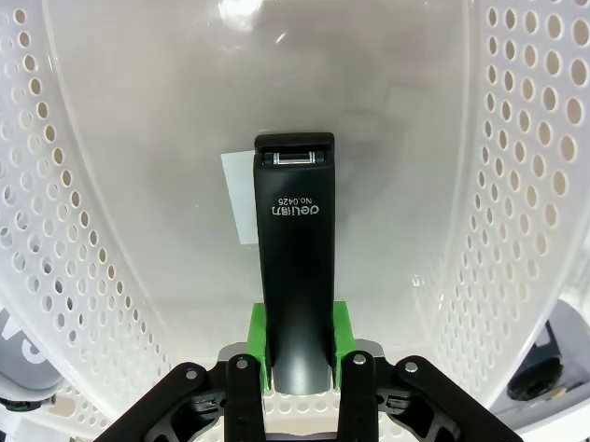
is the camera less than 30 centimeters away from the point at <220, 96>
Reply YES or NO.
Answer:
YES
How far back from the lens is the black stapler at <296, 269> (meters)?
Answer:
Approx. 0.12 meters
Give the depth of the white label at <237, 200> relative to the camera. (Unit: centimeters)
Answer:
Approx. 16 centimeters
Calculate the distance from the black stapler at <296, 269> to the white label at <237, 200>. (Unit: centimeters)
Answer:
Approx. 5 centimeters
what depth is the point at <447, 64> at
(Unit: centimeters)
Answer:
Approx. 12 centimeters
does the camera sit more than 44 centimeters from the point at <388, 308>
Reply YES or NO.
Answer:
NO
